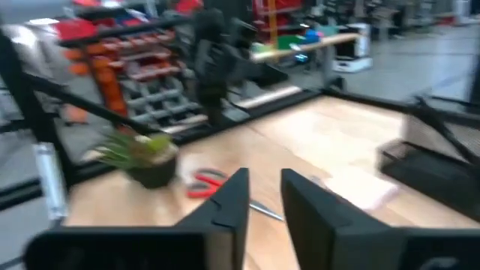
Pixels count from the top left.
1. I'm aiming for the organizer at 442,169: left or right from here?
right
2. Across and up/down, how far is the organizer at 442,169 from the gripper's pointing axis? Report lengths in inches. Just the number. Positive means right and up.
[10.7, -4.2]
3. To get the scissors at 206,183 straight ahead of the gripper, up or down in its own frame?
down
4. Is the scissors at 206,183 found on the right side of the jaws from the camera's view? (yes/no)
No.
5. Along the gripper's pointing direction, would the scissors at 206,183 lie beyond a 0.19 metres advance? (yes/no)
Yes.
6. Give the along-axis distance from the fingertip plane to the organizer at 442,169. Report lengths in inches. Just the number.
8.0
